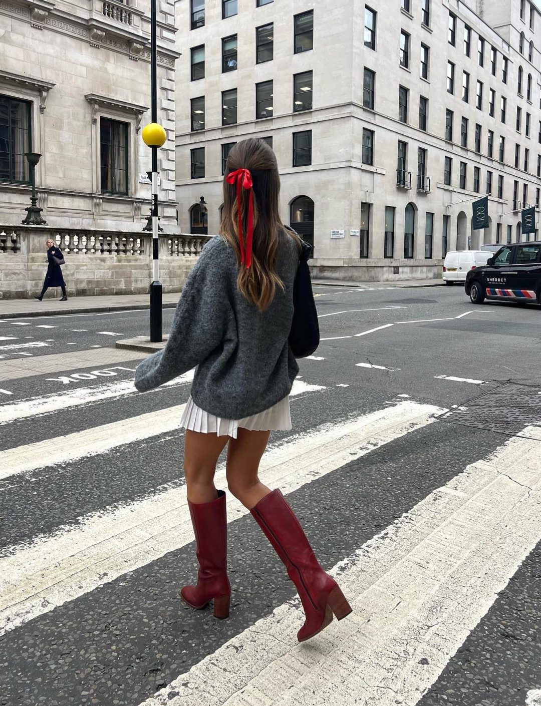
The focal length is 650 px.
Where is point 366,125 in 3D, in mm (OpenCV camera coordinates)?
(5790, -13670, 38750)

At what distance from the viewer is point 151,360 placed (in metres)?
2.74

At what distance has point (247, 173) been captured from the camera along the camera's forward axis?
2.45 metres

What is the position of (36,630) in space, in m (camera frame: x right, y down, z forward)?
(-0.98, 1.16, 2.69)

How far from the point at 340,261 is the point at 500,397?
31590mm

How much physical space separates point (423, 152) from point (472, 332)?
35.7 meters

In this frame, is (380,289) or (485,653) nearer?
(485,653)

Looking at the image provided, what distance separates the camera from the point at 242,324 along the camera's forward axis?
2.53 meters

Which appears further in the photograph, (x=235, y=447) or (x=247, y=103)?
(x=247, y=103)

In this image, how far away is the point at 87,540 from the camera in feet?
11.5

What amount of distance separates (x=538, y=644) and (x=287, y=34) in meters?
42.6

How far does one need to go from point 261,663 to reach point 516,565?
60.4 inches

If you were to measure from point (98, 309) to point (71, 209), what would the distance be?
9498 millimetres

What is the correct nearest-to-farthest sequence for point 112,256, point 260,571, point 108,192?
point 260,571
point 112,256
point 108,192

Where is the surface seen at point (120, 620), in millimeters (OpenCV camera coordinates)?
(-645, 1151, 2773)

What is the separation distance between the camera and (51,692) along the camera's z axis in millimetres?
2309

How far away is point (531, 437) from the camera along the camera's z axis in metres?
5.61

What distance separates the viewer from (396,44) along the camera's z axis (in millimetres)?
40719

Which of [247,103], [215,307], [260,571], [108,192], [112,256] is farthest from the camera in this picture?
[247,103]

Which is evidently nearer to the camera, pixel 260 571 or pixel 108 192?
pixel 260 571

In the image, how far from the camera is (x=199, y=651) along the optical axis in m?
2.56

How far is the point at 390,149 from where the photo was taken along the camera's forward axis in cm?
4106

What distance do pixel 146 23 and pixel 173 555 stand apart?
28.3 metres
